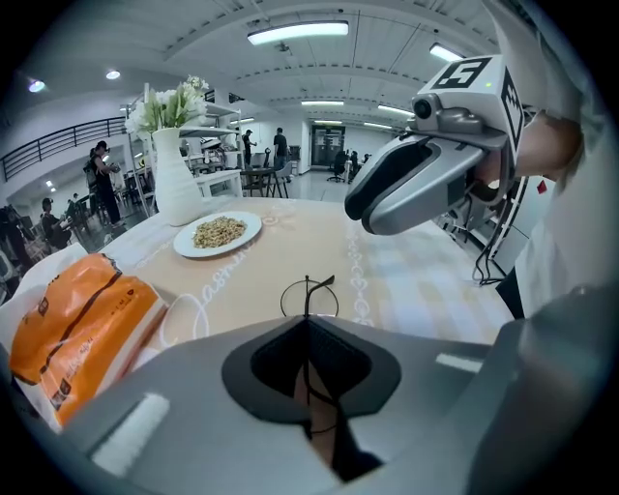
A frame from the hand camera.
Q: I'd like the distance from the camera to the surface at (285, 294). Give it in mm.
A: 142 millimetres, roughly.
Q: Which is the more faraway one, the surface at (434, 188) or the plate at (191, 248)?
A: The plate at (191, 248) is the more distant one.
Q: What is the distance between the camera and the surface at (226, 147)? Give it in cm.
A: I'd say 222.9 centimetres.
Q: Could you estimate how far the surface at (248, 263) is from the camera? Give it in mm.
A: About 177 millimetres.
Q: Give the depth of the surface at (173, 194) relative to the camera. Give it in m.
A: I'd say 0.224 metres.
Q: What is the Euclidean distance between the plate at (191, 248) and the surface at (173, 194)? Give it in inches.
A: Approximately 5.8 inches.
